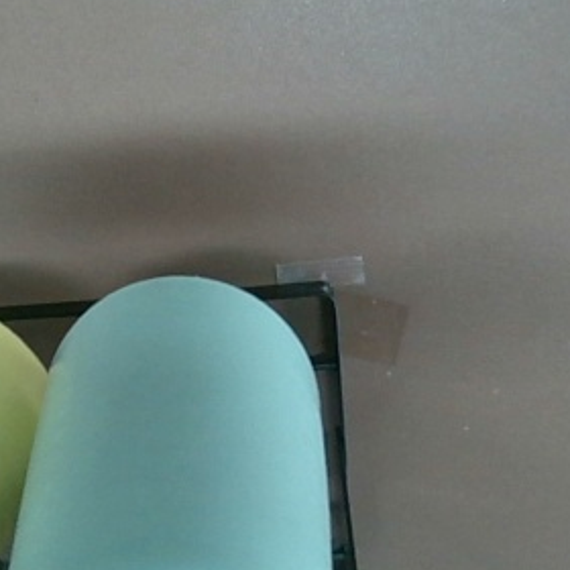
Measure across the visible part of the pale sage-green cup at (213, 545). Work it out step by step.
True span ≈ 5.5 cm
Opposite edges: (13, 545), (330, 545)
Span in the image = 330 − 13 = 317 px
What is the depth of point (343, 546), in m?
0.31
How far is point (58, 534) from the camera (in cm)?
13.0
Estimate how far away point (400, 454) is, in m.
0.30
